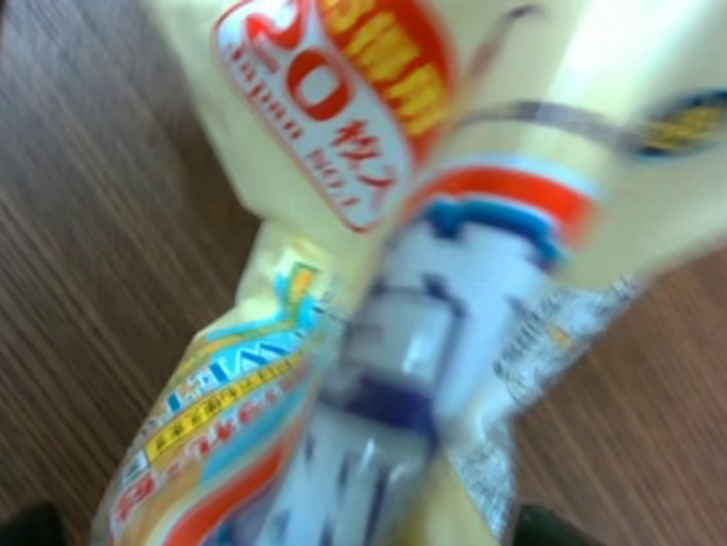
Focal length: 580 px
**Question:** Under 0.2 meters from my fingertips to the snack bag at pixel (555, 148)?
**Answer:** yes

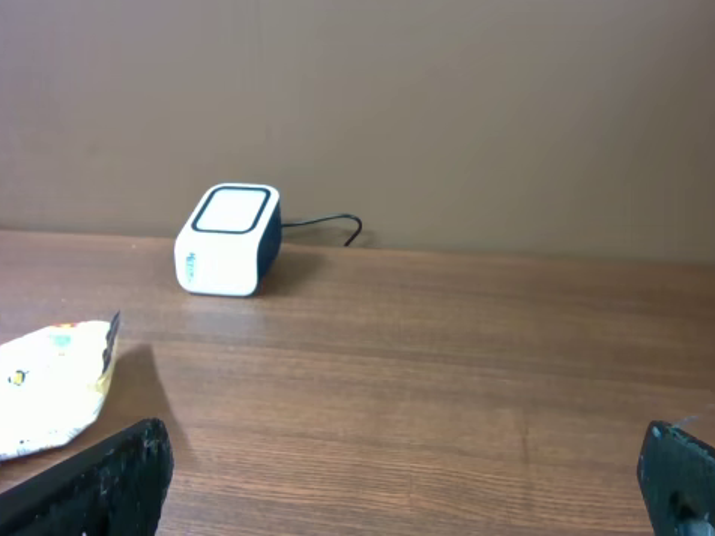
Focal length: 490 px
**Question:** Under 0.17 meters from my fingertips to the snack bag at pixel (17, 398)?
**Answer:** no

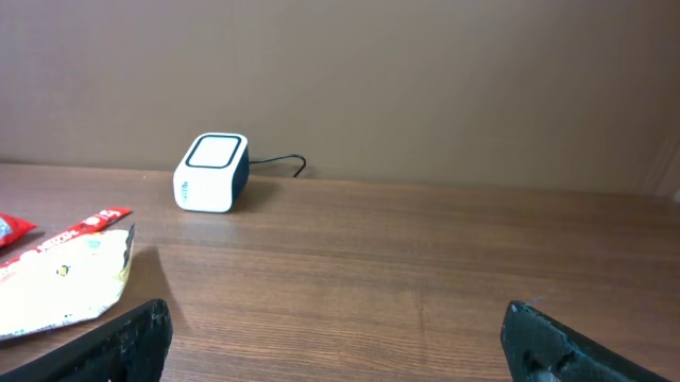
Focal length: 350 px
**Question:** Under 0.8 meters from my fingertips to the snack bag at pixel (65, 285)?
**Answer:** yes

